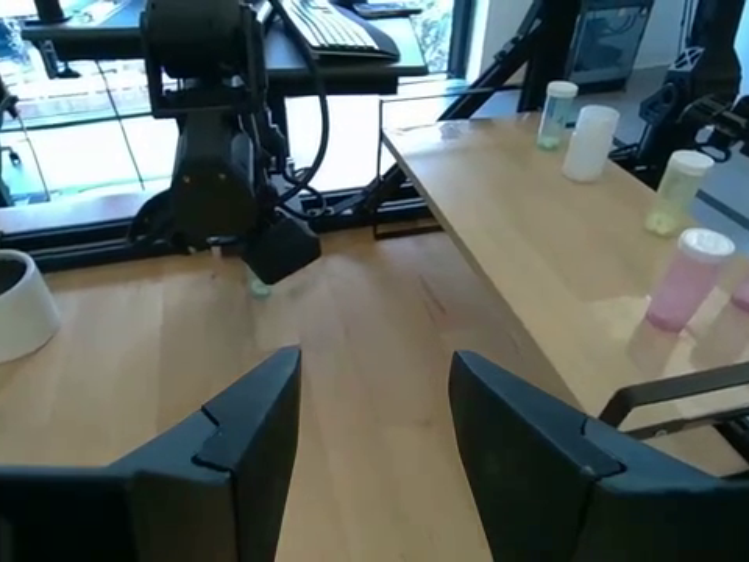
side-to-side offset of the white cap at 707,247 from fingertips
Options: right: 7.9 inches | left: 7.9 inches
right: 7.9 inches
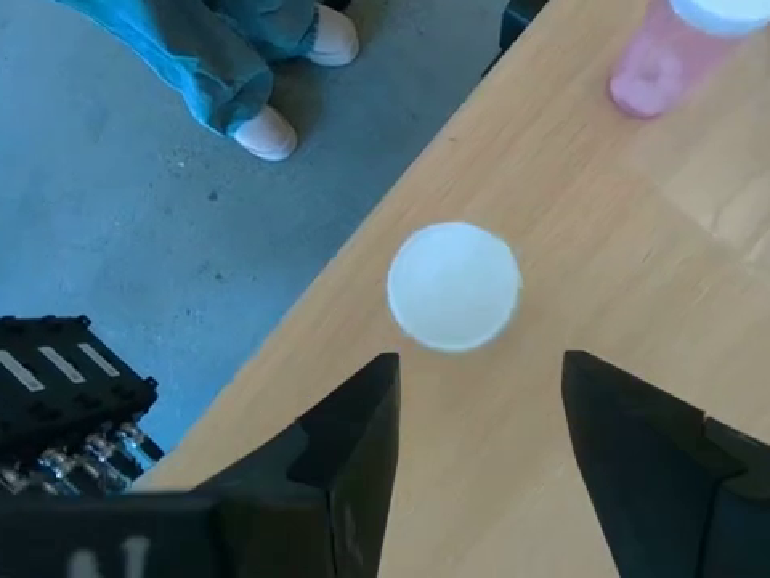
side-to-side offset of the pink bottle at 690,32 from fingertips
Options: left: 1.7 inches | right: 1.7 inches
right: 1.7 inches
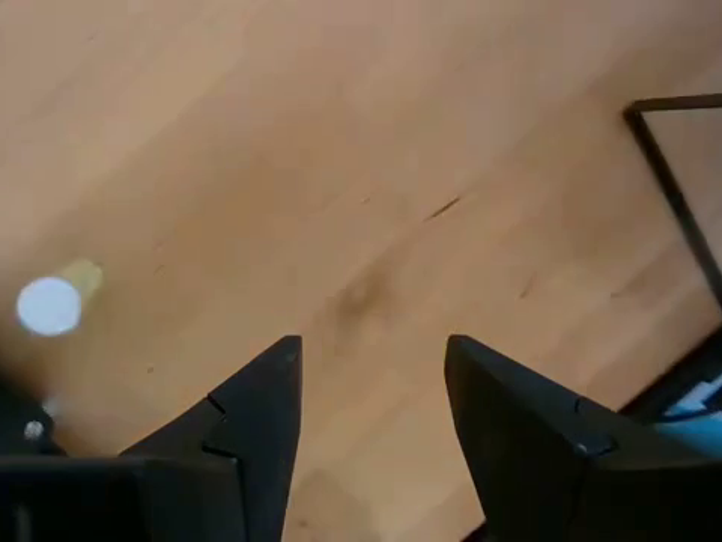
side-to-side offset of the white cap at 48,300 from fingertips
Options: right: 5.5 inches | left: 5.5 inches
left: 5.5 inches
